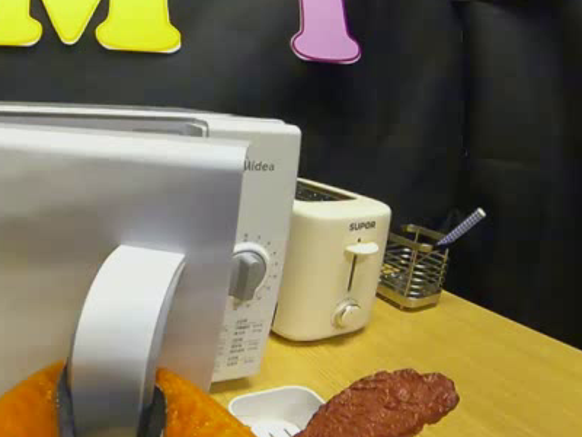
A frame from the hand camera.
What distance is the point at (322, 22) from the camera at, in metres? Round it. 0.78 metres
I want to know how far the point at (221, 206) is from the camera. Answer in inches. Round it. 5 inches
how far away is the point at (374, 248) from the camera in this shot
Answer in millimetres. 446 millimetres
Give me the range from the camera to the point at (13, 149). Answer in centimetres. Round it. 12 centimetres
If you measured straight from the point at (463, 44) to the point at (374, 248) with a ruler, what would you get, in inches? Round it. 29 inches
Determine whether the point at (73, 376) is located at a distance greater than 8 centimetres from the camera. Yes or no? Yes
